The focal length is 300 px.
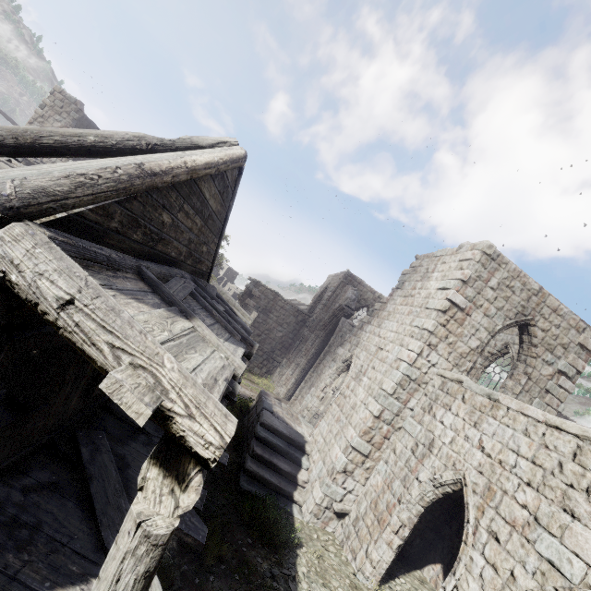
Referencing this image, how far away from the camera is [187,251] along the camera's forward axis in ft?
23.1

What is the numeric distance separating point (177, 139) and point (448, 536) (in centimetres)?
1378

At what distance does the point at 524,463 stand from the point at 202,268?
9.25 m

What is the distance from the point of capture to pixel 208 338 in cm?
459

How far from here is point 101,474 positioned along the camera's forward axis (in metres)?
4.45

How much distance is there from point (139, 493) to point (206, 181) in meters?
5.01

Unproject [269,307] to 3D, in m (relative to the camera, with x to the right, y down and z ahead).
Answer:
(-2.10, 0.92, 23.56)

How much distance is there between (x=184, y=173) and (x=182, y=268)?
11.0 ft

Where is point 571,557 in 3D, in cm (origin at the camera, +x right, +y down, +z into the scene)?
(444, 422, 476)

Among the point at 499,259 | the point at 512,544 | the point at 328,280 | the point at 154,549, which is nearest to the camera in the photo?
the point at 154,549

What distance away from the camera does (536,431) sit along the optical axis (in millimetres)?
6336

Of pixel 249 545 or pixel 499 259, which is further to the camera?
pixel 499 259

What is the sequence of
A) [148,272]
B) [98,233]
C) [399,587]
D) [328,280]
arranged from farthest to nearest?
[328,280], [399,587], [148,272], [98,233]

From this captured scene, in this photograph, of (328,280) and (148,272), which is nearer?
(148,272)

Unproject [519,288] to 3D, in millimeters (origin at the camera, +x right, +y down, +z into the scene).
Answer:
(7845, -243, 10352)

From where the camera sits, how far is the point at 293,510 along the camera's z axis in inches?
374

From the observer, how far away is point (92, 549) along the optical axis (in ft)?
11.9

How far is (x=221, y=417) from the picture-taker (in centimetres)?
249

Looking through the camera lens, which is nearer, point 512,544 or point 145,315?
point 145,315

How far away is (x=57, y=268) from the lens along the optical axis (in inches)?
91.5

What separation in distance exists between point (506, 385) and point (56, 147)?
46.0ft

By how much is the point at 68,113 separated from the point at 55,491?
25.8m

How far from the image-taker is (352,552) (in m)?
8.52
